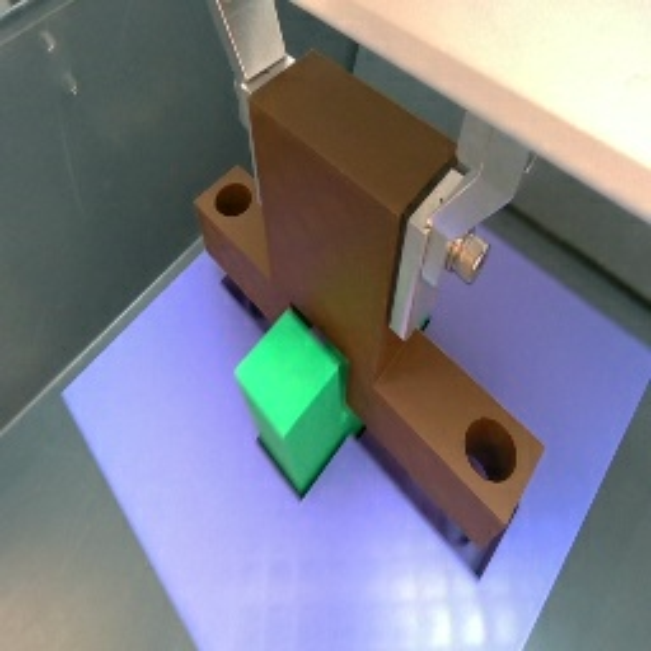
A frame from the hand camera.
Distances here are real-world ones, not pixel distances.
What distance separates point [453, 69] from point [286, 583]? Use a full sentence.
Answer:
The straight-line distance between point [453, 69] and point [286, 583] is 0.164 m.
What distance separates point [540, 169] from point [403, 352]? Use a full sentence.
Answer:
The straight-line distance between point [540, 169] and point [403, 352] is 0.210 m.
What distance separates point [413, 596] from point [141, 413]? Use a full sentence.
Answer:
The straight-line distance between point [413, 596] and point [141, 413] is 0.152 m.
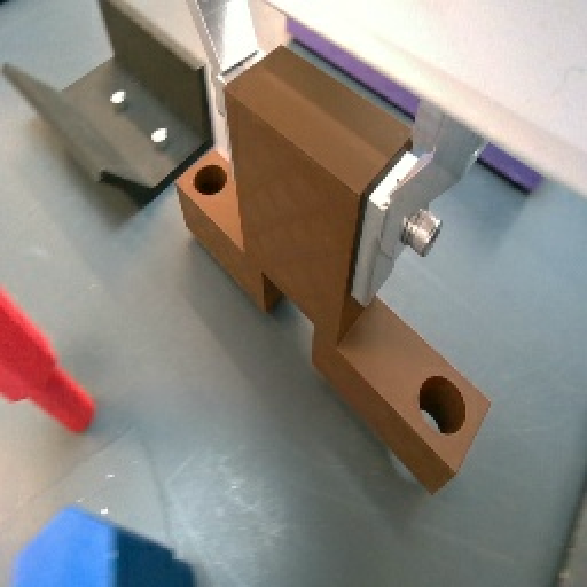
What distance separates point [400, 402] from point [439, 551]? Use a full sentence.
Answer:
The straight-line distance between point [400, 402] and point [439, 551] is 0.067 m.
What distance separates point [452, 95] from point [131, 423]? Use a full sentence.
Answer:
The straight-line distance between point [452, 95] and point [131, 423] is 0.182 m.
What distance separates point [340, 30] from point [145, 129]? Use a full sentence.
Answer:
The straight-line distance between point [340, 30] and point [145, 129] is 0.231 m.
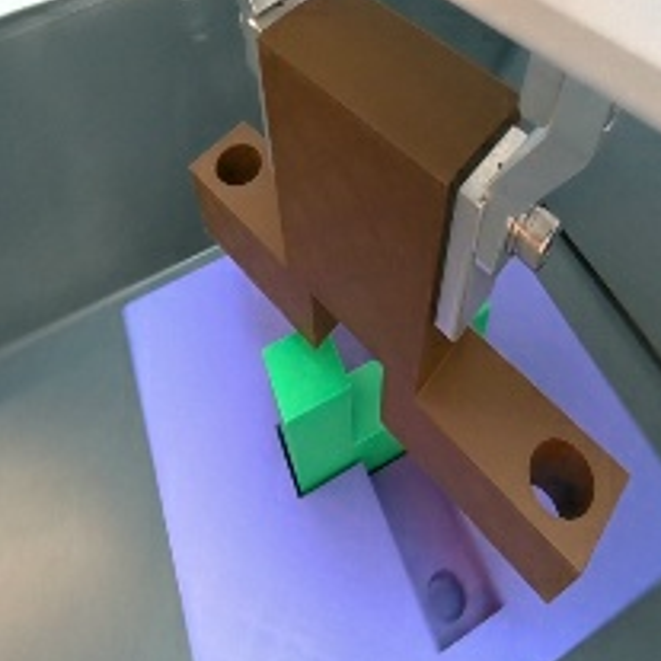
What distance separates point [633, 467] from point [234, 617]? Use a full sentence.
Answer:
The straight-line distance between point [633, 467] and point [234, 617] is 0.198 m.
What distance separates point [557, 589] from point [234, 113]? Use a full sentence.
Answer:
The straight-line distance between point [557, 589] and point [234, 113] is 0.303 m.
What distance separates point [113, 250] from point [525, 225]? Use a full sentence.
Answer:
The straight-line distance between point [113, 250] and point [525, 225] is 0.327 m.
